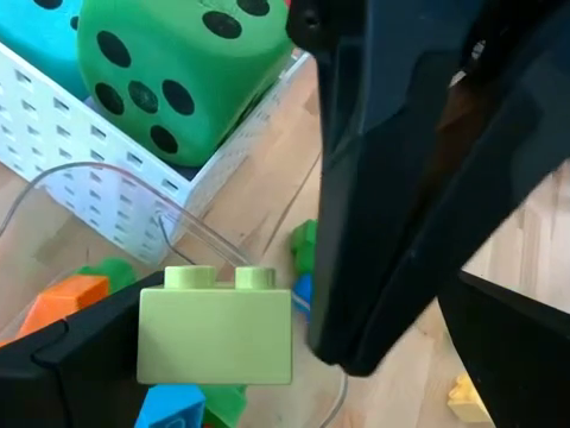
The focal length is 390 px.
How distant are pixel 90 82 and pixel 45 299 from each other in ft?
0.35

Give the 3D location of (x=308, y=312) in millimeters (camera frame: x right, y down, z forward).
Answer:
(18, 77, 304)

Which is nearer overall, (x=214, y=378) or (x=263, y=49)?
(x=214, y=378)

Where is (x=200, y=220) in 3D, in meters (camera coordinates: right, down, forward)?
(-0.067, 0.005, 0.302)

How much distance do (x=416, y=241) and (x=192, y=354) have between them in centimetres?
5.1

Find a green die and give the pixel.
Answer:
[177, 71]

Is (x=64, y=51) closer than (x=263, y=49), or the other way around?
(x=263, y=49)

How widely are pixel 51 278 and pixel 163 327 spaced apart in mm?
203

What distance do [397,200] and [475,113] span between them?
0.02m

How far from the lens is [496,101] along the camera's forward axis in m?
0.06

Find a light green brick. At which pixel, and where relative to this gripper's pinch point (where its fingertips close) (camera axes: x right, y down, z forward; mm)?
(215, 339), offset (-22, 6, -28)

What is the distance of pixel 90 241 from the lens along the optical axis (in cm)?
26.0

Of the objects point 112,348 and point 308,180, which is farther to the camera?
point 308,180

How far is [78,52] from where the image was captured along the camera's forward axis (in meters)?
0.17

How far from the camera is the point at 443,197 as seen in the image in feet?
0.20

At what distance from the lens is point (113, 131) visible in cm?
16.8

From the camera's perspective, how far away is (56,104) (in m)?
0.17

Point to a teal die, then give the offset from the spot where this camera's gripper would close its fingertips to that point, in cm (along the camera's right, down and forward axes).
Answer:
[23,24], offset (-15.7, -12.9, 10.6)

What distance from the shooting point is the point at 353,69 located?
0.08m

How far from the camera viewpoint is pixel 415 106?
0.06 meters
